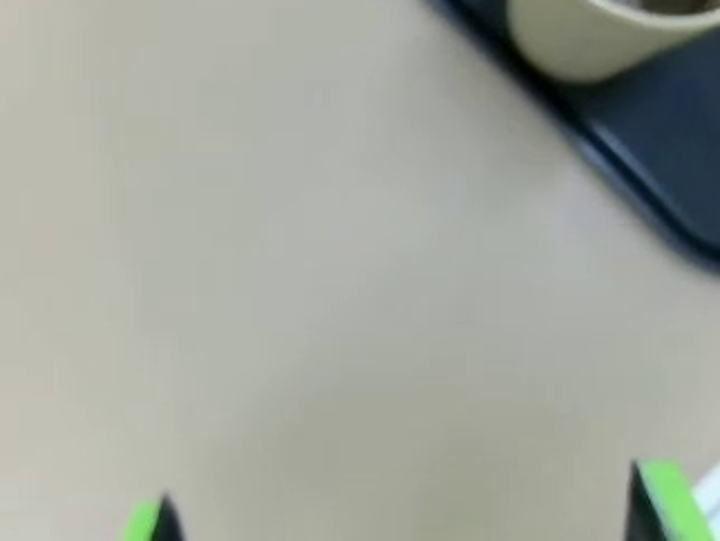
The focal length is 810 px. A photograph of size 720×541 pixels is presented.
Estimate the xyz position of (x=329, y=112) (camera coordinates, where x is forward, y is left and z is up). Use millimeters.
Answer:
(370, 14, 72)

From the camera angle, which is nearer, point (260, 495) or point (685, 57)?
point (685, 57)

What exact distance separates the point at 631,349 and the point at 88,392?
265mm

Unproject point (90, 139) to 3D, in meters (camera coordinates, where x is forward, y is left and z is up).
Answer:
(0.382, 0.133, 0.063)

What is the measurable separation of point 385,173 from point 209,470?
0.168 m

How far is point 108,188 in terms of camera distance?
1.256 ft

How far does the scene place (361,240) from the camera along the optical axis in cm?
37.3

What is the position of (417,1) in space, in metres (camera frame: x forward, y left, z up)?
(0.362, -0.027, 0.124)

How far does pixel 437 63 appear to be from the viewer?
364 millimetres

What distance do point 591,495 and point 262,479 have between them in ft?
0.519

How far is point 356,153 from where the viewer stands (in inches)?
14.57

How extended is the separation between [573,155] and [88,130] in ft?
0.765

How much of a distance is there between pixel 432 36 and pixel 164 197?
0.148 m

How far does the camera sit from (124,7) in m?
0.375

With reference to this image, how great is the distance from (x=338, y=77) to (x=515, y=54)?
3.24 inches

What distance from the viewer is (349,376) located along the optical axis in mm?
378

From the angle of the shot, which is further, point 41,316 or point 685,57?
point 41,316

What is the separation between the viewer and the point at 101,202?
1.259 ft

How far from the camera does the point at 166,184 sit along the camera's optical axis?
38.0cm

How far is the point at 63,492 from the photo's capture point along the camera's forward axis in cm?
39.8
